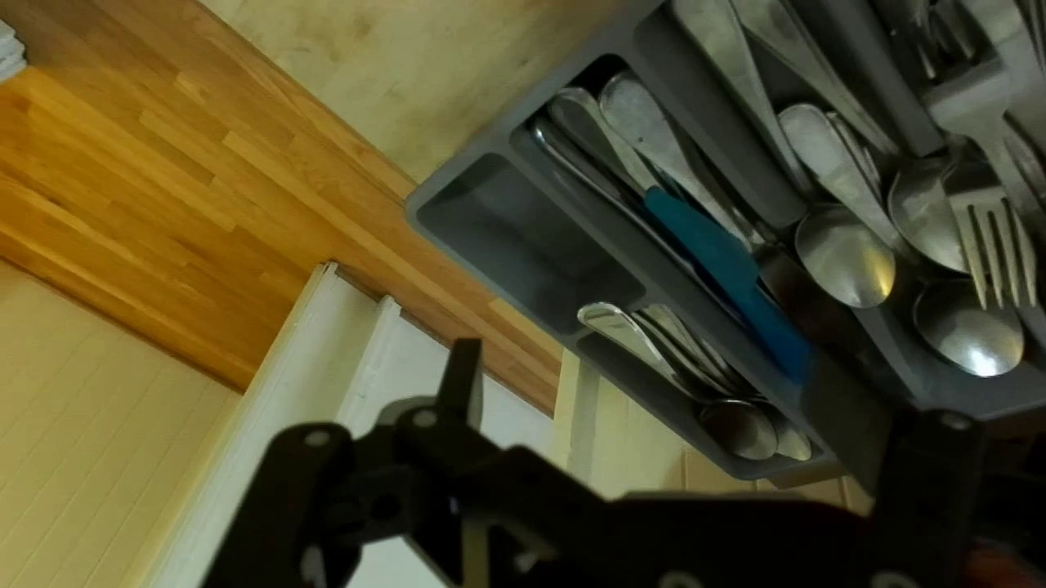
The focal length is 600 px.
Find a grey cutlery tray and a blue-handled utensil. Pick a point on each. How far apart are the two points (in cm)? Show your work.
Grey cutlery tray: at (523, 238), depth ≈ 33.5 cm
Blue-handled utensil: at (723, 261), depth ≈ 29.8 cm
Offset across the image ≈ 10.1 cm
Depth offset = 33.5 - 29.8 = 3.7 cm
Straight-line distance = √(offset across the image² + depth offset²) = √(10.1² + 3.7²) = 10.8 cm
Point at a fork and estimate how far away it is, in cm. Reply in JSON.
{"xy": [993, 238], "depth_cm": 26.5}
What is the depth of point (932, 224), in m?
0.28
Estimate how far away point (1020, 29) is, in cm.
20.7
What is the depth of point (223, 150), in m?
1.49
